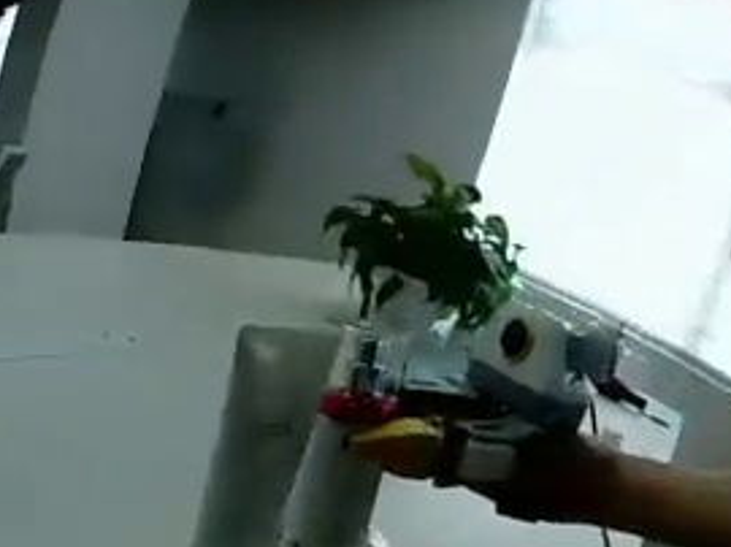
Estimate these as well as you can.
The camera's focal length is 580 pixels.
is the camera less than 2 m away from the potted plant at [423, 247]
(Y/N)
Y.
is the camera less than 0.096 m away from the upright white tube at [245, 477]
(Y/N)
N.
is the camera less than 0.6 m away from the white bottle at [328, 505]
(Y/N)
Y.
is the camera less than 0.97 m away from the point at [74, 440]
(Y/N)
Y.
